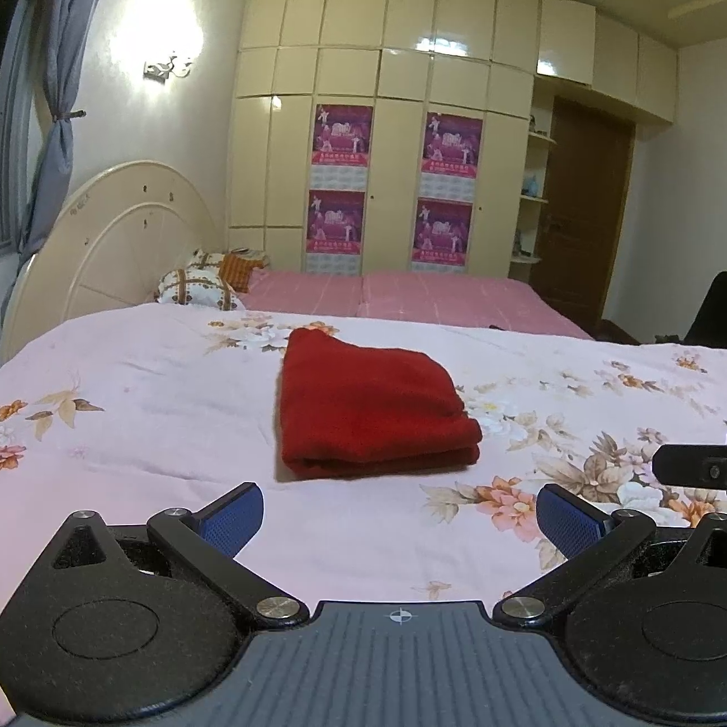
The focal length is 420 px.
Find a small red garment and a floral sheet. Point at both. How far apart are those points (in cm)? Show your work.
Small red garment: at (359, 412), depth ≈ 40.5 cm
Floral sheet: at (135, 412), depth ≈ 40.6 cm
Difference in the image plane ≈ 26.2 cm
Depth difference = 40.6 - 40.5 = 0.1 cm
Straight-line distance = √(difference in the image plane² + depth difference²) = √(26.2² + 0.1²) = 26.2 cm
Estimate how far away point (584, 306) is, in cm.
343.4
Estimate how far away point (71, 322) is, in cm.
58.8
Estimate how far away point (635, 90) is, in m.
2.149
